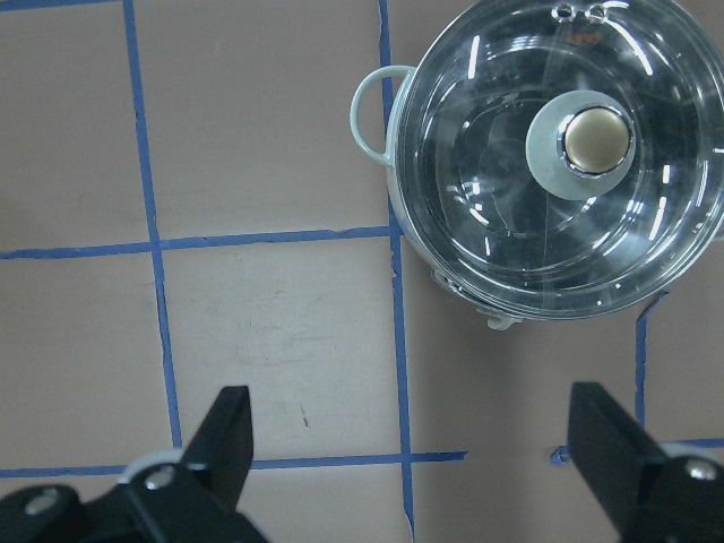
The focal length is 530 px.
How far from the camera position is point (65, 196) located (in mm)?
522

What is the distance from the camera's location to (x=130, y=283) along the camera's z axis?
1.749ft

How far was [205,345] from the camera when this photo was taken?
1.773 ft

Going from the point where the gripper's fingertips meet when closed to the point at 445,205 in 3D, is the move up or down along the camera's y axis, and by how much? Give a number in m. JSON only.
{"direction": "up", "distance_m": 0.087}

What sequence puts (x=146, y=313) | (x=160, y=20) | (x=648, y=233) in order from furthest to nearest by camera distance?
(x=146, y=313) > (x=160, y=20) > (x=648, y=233)

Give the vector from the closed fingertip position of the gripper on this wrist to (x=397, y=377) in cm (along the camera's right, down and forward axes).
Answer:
(1.5, 7.1, 38.1)

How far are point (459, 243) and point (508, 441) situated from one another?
25.9 cm

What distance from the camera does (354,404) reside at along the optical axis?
54.5 cm

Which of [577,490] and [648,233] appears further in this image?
[577,490]

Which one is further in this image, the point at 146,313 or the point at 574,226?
the point at 146,313

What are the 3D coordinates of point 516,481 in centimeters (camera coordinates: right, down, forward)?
(15.2, 22.1, 55.3)

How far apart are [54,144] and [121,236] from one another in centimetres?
10.9

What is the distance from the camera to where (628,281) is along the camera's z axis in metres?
0.378

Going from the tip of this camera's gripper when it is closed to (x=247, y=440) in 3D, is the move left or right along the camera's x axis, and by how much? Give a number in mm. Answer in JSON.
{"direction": "left", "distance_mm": 44}

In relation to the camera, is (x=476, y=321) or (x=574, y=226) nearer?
(x=574, y=226)

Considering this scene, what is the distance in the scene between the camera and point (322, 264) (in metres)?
0.525

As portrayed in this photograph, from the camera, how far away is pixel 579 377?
535 millimetres

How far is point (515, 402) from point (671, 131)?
0.964 feet

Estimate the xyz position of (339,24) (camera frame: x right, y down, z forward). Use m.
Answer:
(-0.029, -0.229, 0.493)

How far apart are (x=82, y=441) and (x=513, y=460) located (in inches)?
17.86

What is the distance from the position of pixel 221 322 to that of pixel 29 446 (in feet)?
0.823

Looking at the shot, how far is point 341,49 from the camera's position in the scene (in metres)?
0.496

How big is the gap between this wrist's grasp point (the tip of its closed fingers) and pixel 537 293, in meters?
0.254

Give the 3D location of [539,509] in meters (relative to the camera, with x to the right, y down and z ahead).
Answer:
(0.177, 0.253, 0.556)

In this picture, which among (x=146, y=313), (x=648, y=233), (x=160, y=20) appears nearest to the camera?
(x=648, y=233)

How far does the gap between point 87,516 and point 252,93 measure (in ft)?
1.523

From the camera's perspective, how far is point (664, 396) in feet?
1.757
